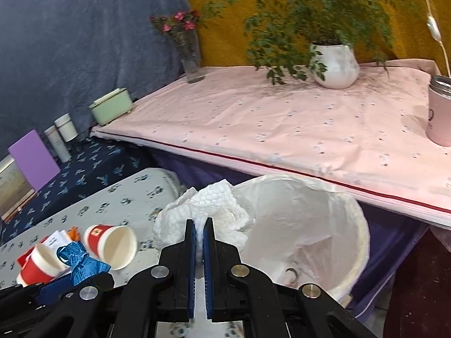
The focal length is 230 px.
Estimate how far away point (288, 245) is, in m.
0.46
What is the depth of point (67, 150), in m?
1.02
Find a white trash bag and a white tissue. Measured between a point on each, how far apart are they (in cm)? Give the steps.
White trash bag: pixel (309, 231), depth ≈ 39.7 cm
White tissue: pixel (231, 212), depth ≈ 13.4 cm
Offset in the image plane ≈ 21.5 cm
Depth offset = 39.7 - 13.4 = 26.3 cm
Distance = √(offset in the image plane² + depth offset²) = √(21.5² + 26.3²) = 34.0 cm
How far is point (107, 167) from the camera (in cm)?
85.0
